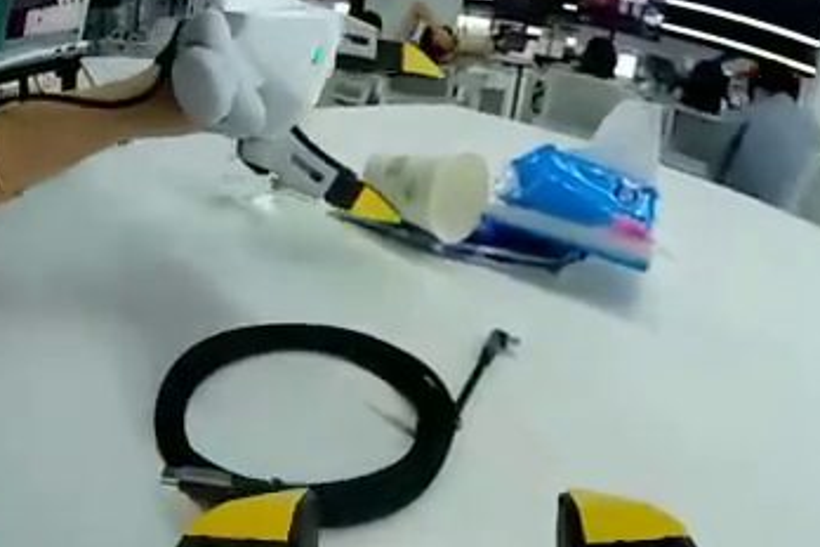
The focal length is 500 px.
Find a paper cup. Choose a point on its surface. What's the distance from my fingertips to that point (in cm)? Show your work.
Where the fingertips would meet: pixel (466, 479), depth ≈ 12.8 cm
Paper cup: pixel (441, 194), depth ≈ 36.2 cm
Forward = object depth - fingertip depth = 36.2 - 12.8 = 23.4 cm
Right of the fingertips ≈ 0.1 cm
Down from the fingertips ≈ -11.5 cm
Straight-line distance = √(forward² + right² + down²) = √(23.4² + 0.1² + (-11.5)²) = 26.1 cm
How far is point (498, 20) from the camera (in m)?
3.700
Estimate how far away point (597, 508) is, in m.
0.095
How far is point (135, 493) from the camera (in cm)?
15.3
